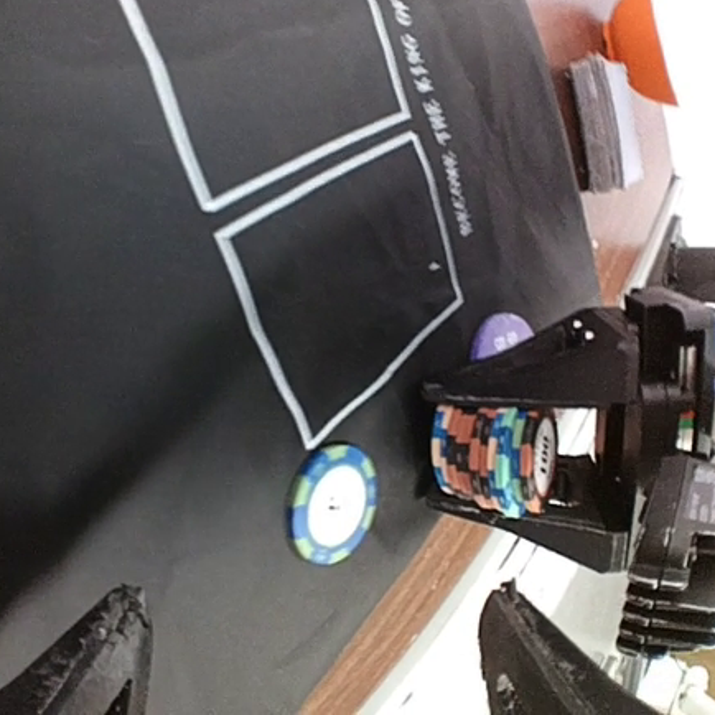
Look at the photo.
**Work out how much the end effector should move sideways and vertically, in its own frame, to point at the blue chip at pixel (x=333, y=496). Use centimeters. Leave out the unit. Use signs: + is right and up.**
[+0.5, -3.1]

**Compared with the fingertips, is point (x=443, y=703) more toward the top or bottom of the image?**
bottom

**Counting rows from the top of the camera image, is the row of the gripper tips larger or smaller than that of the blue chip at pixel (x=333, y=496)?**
larger

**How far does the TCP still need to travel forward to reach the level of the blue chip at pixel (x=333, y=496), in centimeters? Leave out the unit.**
7.1

